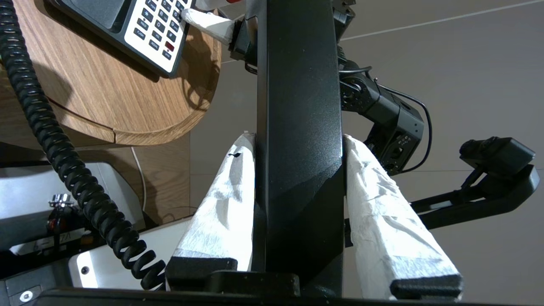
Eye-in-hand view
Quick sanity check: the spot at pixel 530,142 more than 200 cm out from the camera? Nope
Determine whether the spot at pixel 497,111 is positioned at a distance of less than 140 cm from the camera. Yep
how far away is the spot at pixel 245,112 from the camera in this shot It's about 122.2 cm away.
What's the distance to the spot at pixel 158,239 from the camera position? Depth: 46.1 cm.
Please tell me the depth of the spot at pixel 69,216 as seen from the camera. Estimated at 58.2 cm.
